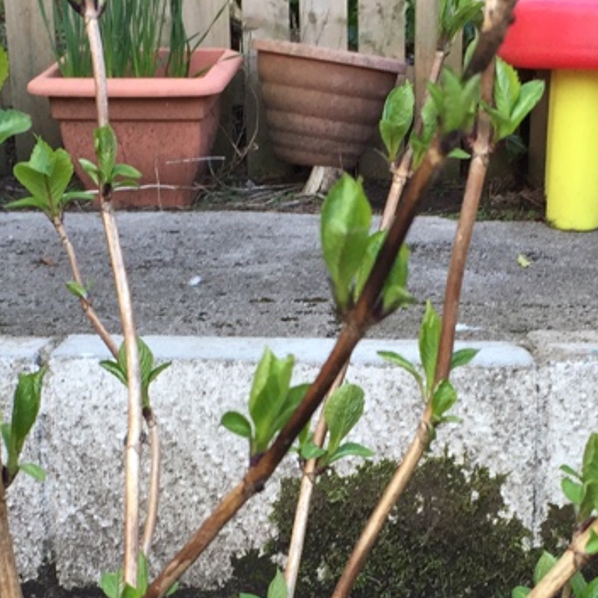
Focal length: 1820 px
How long is the pot rim near (150,84) from one end to the other? Measure in centimetres. A rough figure will do. Spell it out.
=> Twenty-nine centimetres
Now find how far the plant in pot near (135,68) is from the bare woody stem near (236,493). Measure in centimetres. A rough figure will do. Spell it out.
=> One hundred fifty-six centimetres
distance the pot rim near (150,84) and the terracotta plant pot near (148,124)
Measure in centimetres. A rough figure will do. Spell it out.
=> Seven centimetres
how far away is the bare woody stem near (236,493) from the camera in this shot
Measure in centimetres. A rough figure will do. Spell it out.
=> One hundred fifteen centimetres
Work out how far the terracotta plant pot near (148,124) is from the camera's viewpoint. Measure in centimetres. A rough figure will do. Spell it out.
=> Two hundred fifty-six centimetres
